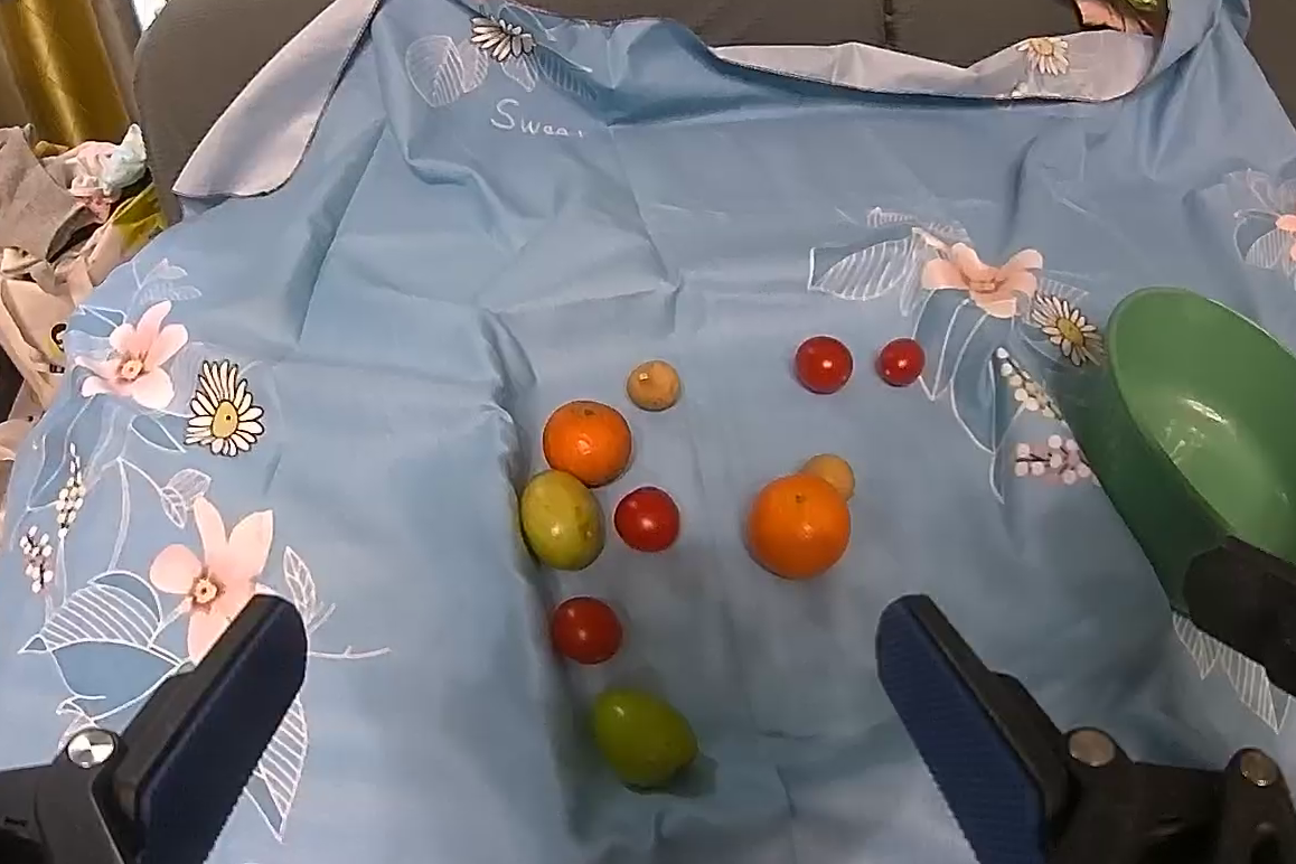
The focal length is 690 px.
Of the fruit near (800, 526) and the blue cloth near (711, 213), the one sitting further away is the blue cloth.
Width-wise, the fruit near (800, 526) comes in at 0.04 m.
